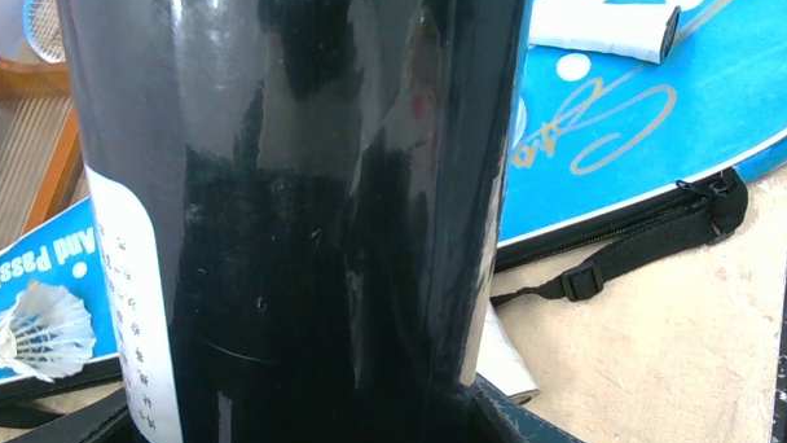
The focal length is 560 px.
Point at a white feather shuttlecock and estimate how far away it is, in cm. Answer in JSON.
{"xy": [39, 342], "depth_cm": 37.7}
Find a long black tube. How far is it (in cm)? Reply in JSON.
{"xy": [291, 87], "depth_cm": 6.0}
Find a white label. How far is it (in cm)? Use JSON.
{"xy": [123, 223], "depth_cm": 7.2}
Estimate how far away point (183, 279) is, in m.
0.070
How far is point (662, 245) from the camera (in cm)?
28.8
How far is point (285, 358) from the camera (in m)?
0.073
